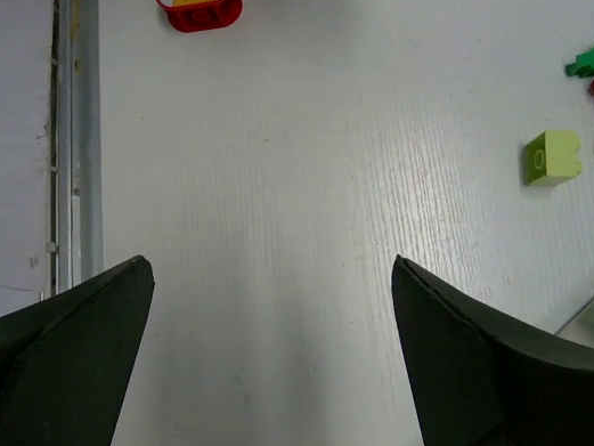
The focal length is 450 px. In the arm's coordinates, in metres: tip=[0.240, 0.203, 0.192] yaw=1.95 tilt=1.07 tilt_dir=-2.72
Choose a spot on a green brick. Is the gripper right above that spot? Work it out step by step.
Green brick: at (552, 161)
Going straight down, the gripper lands at: (298, 285)
Offset right in the picture ≈ 0.169 m
Offset up in the picture ≈ 0.080 m
Picture right, in the arm's axes = (cos(yaw), sin(yaw)) = (cos(1.95), sin(1.95)) = (-0.370, 0.929)
Picture up, in the arm's axes = (-sin(yaw), cos(yaw)) = (-0.929, -0.370)
Move = offset right × picture right + offset up × picture up = 0.169 × (-0.370, 0.929) + 0.080 × (-0.929, -0.370) = (-0.137, 0.127) m
New position = tip + move = (0.240, 0.203) + (-0.137, 0.127) = (0.103, 0.330) m
Length of the move = √((-0.137)² + 0.127²) = 0.187 m
Lined up (within 0.02 m)? 0.187 ≥ 0.02, so no
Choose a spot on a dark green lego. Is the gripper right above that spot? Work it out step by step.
Dark green lego: at (590, 64)
Going straight down, the gripper lands at: (298, 285)
Offset right in the picture ≈ 0.208 m
Offset up in the picture ≈ 0.155 m
Picture right, in the arm's axes = (cos(yaw), sin(yaw)) = (cos(1.95), sin(1.95)) = (-0.370, 0.929)
Picture up, in the arm's axes = (-sin(yaw), cos(yaw)) = (-0.929, -0.370)
Move = offset right × picture right + offset up × picture up = 0.208 × (-0.370, 0.929) + 0.155 × (-0.929, -0.370) = (-0.221, 0.136) m
New position = tip + move = (0.240, 0.203) + (-0.221, 0.136) = (0.019, 0.339) m
Length of the move = √((-0.221)² + 0.136²) = 0.259 m
Lined up (within 0.02 m)? 0.259 ≥ 0.02, so no
